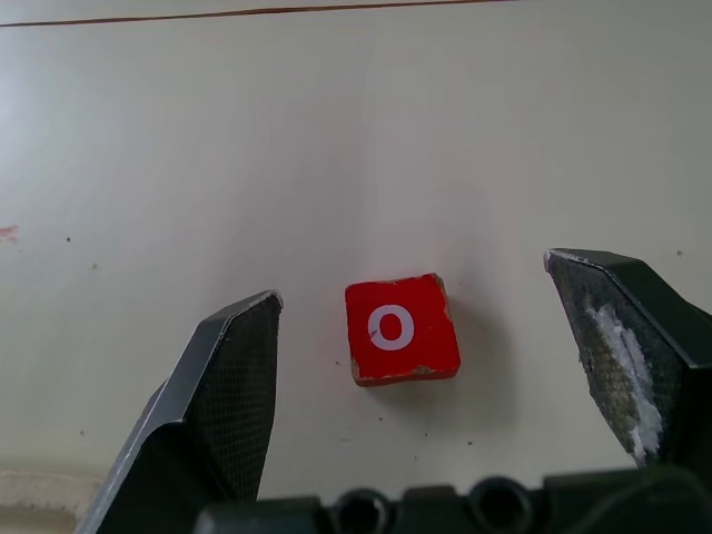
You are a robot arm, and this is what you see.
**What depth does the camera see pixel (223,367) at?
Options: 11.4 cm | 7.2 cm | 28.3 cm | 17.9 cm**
7.2 cm

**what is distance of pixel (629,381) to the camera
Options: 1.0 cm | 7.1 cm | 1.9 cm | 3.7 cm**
7.1 cm

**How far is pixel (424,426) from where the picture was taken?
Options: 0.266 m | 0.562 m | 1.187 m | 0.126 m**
0.126 m

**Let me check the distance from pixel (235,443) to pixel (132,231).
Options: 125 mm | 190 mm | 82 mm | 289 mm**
125 mm

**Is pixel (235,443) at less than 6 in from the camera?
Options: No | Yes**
Yes

